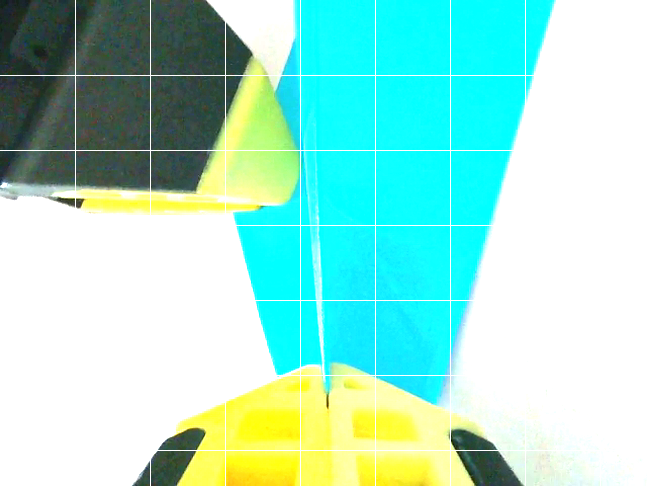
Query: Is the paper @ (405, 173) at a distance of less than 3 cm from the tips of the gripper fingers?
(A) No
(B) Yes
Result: (A) No
